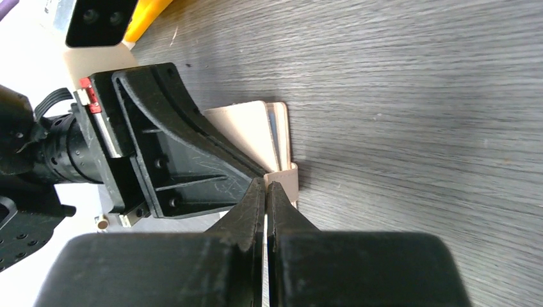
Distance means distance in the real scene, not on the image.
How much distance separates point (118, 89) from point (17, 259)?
0.587 feet

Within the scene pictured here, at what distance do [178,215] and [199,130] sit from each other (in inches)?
2.33

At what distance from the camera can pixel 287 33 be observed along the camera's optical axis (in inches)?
6.78

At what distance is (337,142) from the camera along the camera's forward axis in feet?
0.53

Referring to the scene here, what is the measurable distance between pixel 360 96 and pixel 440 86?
38 millimetres

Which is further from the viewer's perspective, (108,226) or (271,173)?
(108,226)

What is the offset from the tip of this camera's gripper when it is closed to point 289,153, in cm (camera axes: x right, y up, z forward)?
(1.4, 1.8, 3.6)

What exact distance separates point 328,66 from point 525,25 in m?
0.08

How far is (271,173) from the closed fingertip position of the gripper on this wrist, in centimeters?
3.7

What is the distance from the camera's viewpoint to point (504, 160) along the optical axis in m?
0.11

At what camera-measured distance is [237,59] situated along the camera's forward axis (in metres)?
0.21

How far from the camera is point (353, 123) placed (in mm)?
153

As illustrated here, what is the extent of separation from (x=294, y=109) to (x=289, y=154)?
0.03 m

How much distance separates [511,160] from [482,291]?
6.2cm

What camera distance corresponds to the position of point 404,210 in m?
0.14

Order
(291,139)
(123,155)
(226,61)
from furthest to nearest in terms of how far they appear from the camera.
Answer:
(226,61)
(291,139)
(123,155)

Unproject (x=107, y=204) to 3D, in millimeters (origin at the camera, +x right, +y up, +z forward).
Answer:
(-372, -112, 618)

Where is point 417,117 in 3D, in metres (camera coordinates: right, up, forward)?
(0.068, 0.017, 0.129)

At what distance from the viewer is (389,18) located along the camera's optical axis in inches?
5.09

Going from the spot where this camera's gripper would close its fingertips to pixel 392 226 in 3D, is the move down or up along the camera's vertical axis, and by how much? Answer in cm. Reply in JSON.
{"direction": "down", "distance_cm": 2.2}

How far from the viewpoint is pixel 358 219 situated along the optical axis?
16.2 cm

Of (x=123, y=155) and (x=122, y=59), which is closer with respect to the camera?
(x=123, y=155)

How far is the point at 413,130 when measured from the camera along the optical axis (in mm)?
132

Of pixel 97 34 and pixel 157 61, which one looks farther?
pixel 157 61

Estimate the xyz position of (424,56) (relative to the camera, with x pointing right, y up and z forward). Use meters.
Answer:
(0.067, 0.044, 0.122)

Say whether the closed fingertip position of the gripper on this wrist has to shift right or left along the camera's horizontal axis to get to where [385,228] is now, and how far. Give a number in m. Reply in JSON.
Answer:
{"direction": "right", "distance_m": 0.065}

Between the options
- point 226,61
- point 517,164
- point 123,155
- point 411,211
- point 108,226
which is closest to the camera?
point 517,164
